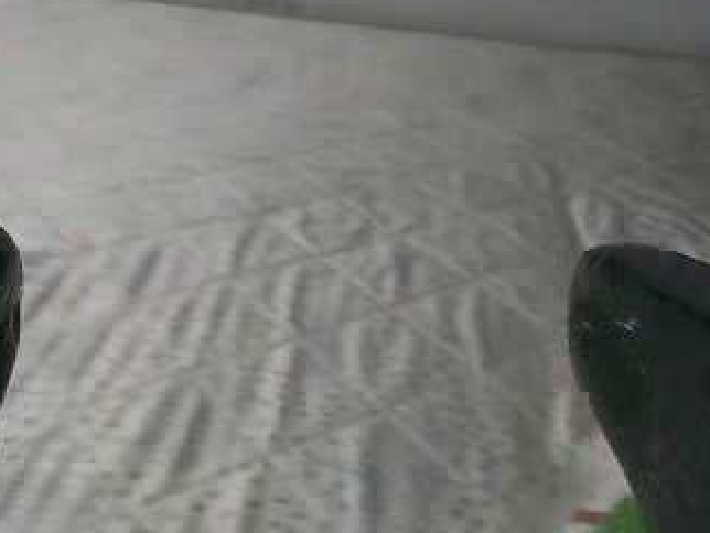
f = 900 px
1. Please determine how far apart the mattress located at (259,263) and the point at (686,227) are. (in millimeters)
around 425 mm
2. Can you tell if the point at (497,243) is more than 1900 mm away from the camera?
no
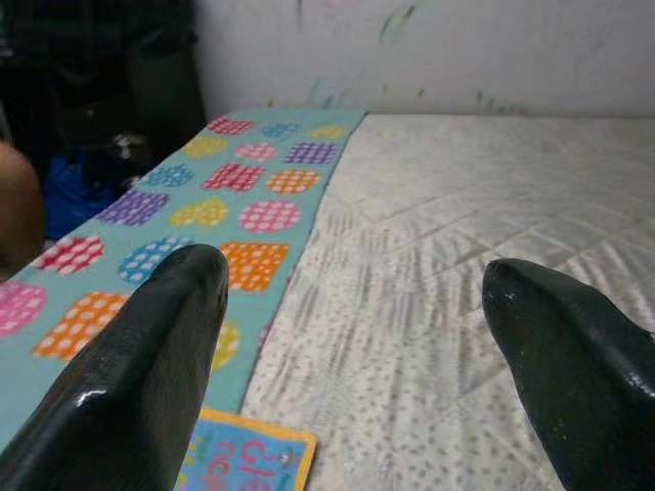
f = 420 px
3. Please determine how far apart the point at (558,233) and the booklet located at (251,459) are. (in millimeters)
around 612 mm
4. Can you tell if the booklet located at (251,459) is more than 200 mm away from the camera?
yes
